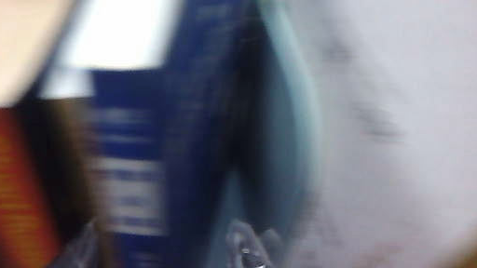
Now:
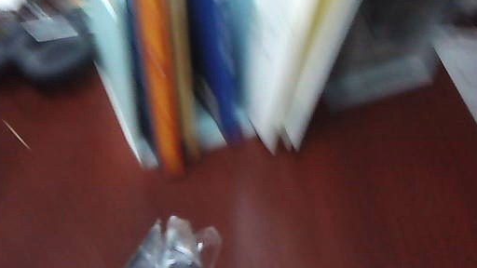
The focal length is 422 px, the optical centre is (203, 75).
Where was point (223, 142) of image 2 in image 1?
out of view
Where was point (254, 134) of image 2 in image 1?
out of view
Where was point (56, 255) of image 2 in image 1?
out of view
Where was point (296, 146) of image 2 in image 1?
out of view
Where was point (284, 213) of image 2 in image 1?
out of view
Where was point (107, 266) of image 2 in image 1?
out of view
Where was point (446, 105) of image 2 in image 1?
out of view
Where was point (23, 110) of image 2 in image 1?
out of view
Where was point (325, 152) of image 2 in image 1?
out of view
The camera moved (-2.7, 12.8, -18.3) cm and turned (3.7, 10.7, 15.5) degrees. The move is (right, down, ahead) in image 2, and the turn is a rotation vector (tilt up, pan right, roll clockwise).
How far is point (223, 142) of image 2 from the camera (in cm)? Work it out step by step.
Match in image 1: out of view, so can't triangulate
Depth ≈ 41.6 cm
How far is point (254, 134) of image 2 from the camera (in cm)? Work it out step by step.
Match in image 1: out of view, so can't triangulate
Depth ≈ 42.3 cm
